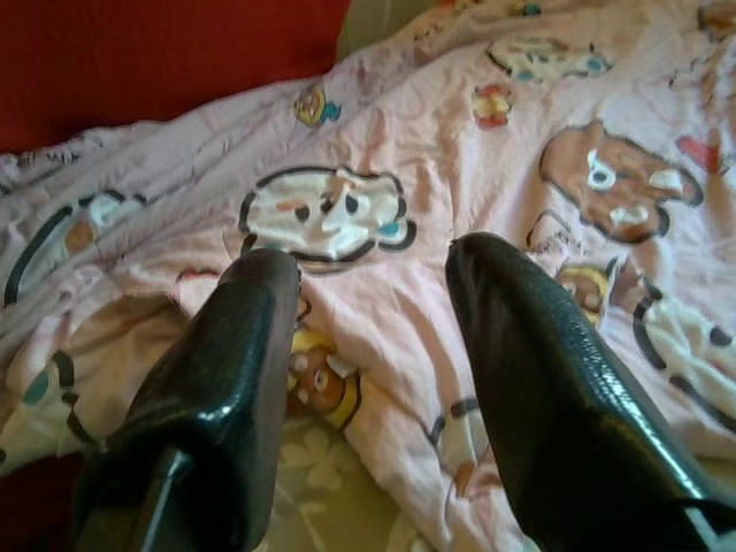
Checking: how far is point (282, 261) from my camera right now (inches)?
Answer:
Somewhere near 3.6 inches.
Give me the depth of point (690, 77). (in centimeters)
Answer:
I'd estimate 72.7 centimeters.
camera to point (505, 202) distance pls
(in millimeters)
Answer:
Roughly 529 millimeters.
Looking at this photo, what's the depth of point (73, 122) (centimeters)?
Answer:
About 52.2 centimeters.
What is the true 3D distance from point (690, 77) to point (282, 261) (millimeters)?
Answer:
Close to 889 millimeters.
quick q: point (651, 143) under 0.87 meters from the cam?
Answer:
Yes.
